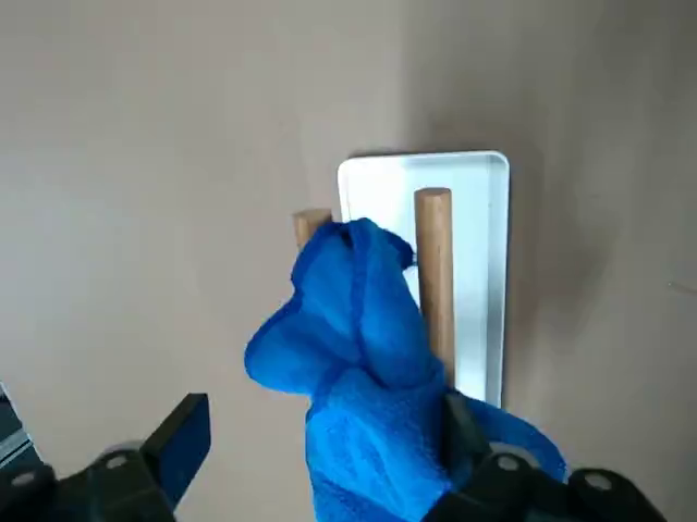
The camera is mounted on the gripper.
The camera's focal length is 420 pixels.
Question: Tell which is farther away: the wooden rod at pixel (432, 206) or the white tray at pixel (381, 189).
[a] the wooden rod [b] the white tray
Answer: [b]

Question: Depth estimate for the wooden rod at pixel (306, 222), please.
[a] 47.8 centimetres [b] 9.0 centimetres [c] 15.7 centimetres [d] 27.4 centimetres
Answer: [c]

